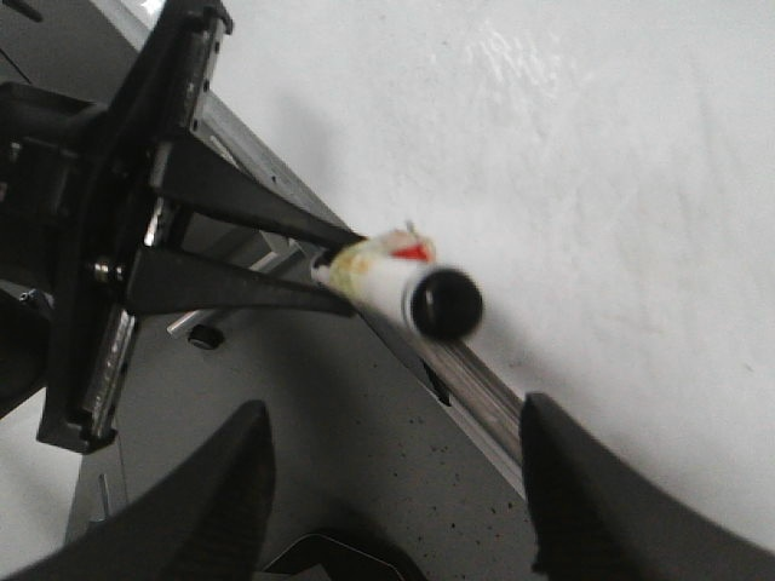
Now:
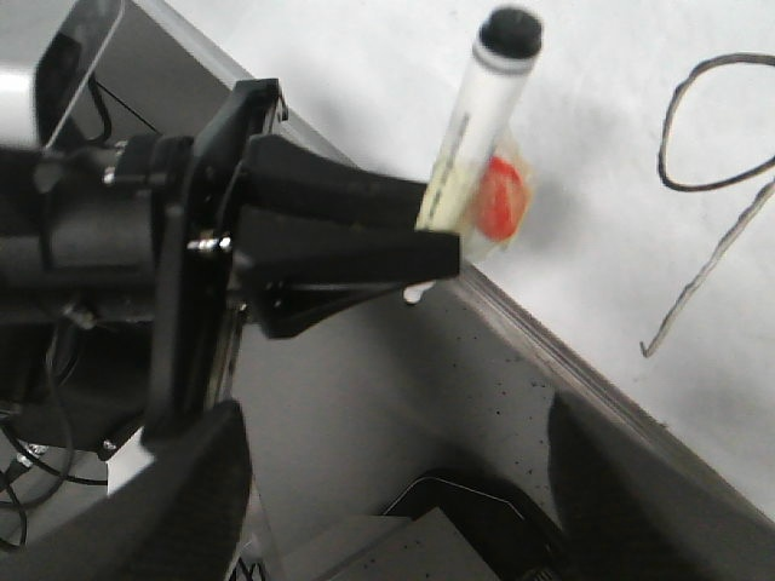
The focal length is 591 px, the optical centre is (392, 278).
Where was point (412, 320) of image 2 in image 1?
[321, 372]
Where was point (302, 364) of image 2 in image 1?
[199, 407]
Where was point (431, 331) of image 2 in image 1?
[339, 385]
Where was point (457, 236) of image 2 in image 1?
moved
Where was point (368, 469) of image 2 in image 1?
hidden
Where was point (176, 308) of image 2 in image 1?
moved
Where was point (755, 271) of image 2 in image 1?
[610, 258]
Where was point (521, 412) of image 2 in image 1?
[417, 475]
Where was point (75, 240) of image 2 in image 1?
out of view
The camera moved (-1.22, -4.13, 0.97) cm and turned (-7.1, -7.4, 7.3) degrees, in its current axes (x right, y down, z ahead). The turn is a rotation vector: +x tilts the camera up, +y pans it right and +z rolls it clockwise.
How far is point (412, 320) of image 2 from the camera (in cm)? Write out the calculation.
Match in image 1: (321, 372)
Lens distortion: small
Without the rotation = (321, 372) rotated by (7.1, 7.4, -7.3) degrees = (406, 301)
Shift in y = 301 − 320 = -19 px
Pixels from centre = 301 − 278 = 23 px
Depth = (focal length × move down − pixels from centre × move ahead) ÷ shift = (591 × (-4.13) − 23 × 0.97) ÷ (-19) = (-2440.83 − 22.31) ÷ (-19) = -2463.14 ÷ (-19) = 129.6 cm
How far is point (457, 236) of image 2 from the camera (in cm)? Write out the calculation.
Match in image 1: it moved, so can't triangulate
Depth ≈ 19.2 cm
